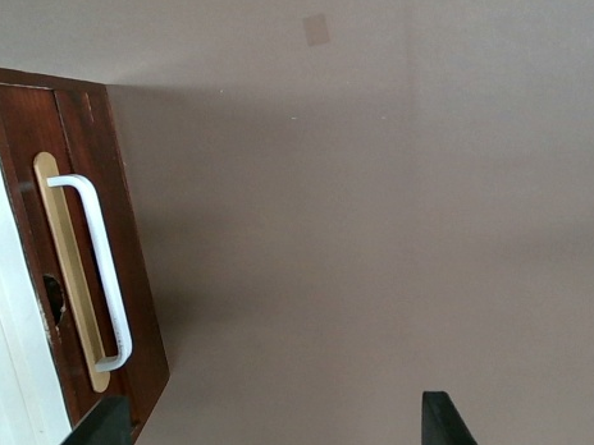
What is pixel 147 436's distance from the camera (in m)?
0.633

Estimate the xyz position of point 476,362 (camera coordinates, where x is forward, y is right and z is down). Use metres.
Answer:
(0.596, 0.218, 0.170)

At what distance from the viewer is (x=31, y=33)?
1.731ft

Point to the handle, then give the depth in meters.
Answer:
[110,275], 0.416 meters

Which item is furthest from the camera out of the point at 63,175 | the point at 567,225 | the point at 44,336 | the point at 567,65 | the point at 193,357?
the point at 193,357

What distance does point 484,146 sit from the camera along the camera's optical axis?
538mm

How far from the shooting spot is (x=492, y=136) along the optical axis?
53.5 cm

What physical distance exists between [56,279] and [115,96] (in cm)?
23.1

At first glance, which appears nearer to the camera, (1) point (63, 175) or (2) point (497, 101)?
(1) point (63, 175)

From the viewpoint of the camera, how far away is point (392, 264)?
572 mm

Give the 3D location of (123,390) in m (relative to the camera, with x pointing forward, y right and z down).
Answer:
(0.475, -0.165, 0.160)

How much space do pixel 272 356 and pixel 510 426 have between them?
31.2 centimetres

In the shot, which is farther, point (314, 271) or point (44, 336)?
point (314, 271)

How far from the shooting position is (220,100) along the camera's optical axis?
0.537 meters

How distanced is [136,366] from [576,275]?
19.71 inches

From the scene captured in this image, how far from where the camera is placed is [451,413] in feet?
0.431

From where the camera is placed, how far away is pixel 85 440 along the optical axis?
0.120 meters

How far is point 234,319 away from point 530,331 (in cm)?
35.3
